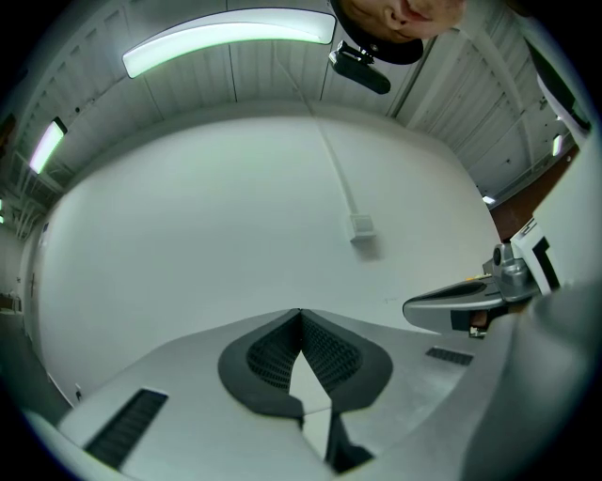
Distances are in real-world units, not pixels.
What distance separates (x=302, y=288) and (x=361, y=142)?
2.823 feet

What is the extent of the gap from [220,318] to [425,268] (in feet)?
2.497

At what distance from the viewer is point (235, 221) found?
0.440m

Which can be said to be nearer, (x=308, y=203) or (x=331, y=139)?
(x=308, y=203)

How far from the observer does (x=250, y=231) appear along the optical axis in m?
0.435

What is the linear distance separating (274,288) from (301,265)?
105 mm

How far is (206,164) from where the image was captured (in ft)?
1.663

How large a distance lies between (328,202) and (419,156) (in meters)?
0.978

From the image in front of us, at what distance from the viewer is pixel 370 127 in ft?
2.649

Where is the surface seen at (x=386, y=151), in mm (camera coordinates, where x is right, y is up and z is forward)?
(519, 548, 712)

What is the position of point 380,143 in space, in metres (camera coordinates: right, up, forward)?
(0.509, 0.631, 0.741)

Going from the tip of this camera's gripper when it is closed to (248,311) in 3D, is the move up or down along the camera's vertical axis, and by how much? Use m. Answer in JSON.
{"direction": "down", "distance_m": 0.144}

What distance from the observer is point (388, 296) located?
0.419m

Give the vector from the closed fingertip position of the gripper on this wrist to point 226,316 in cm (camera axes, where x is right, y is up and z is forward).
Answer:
(-21.8, -15.8, 23.2)

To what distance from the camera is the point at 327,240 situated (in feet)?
1.505

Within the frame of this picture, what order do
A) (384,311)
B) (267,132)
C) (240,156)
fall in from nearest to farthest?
1. (384,311)
2. (240,156)
3. (267,132)

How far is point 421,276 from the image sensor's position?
18.07 inches

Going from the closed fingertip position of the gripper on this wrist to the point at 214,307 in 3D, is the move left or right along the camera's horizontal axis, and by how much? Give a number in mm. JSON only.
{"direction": "left", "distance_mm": 254}

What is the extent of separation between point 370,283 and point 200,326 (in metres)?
0.534

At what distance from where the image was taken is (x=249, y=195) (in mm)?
478

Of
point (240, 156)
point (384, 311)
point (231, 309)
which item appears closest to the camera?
point (231, 309)

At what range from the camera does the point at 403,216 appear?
547 mm

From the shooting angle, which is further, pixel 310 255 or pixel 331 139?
pixel 331 139

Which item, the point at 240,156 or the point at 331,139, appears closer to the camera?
the point at 240,156

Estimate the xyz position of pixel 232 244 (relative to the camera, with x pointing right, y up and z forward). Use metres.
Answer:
(-0.212, -0.013, 0.413)

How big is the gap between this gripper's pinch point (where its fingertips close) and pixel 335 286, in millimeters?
328

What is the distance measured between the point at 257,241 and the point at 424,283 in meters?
0.652
